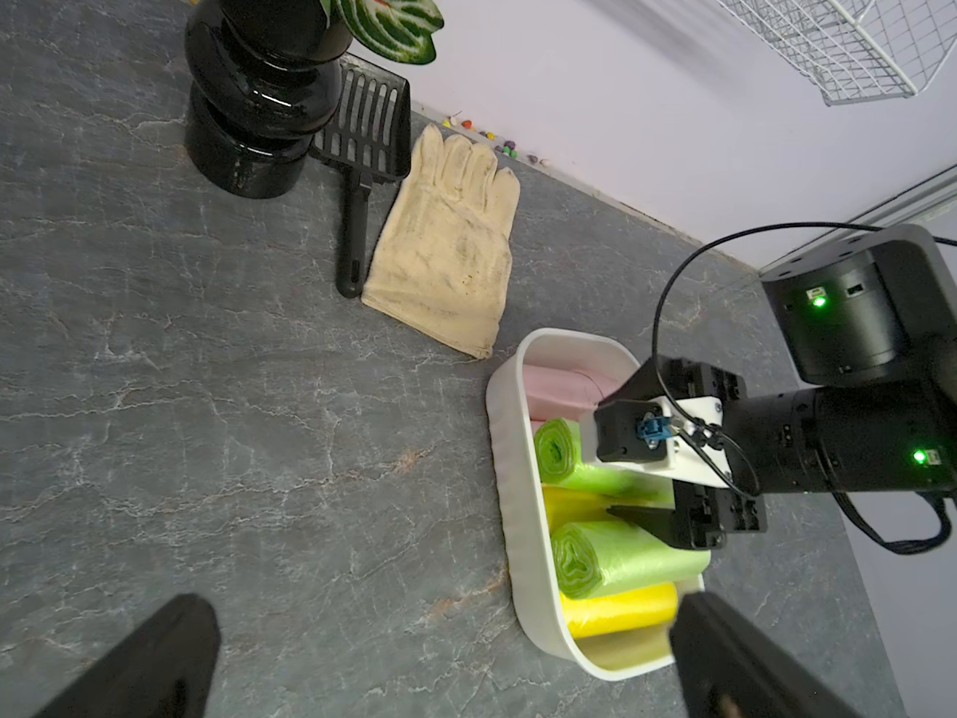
**how far from the green roll seen at column 563, row 452 are the gripper tips right now
(A) 20.8 inches
(B) 10.9 inches
(C) 5.7 inches
(D) 3.0 inches**
B

